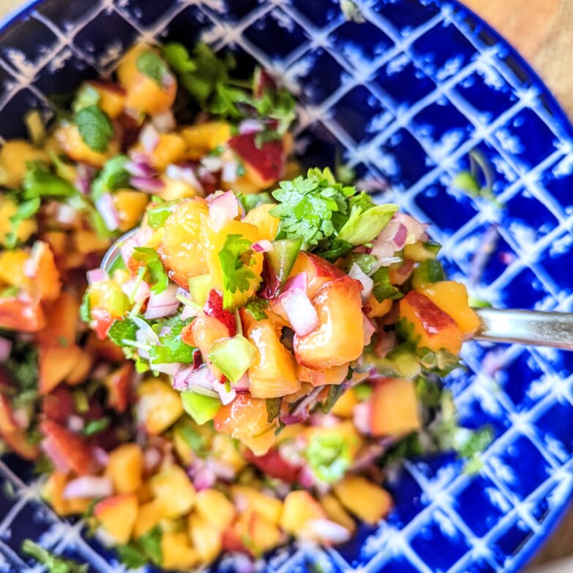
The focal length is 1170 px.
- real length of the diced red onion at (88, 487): 13 mm
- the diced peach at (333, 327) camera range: 237 mm
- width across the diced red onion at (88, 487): 6 mm
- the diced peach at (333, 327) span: 19 mm
